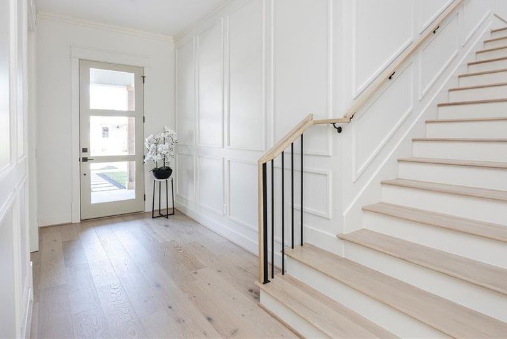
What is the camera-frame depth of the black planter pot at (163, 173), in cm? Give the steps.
Opposite edges: (152, 174), (172, 172)
Physical span across the view ≈ 28.9 cm
Apparent span = √((172 − 152)² + (174 − 172)²) = 20 px
Focal length ≈ 310 px
Distance from the camera = focal length × physical span / apparent span = 310 × 28.9 / 20 = 447.9 cm
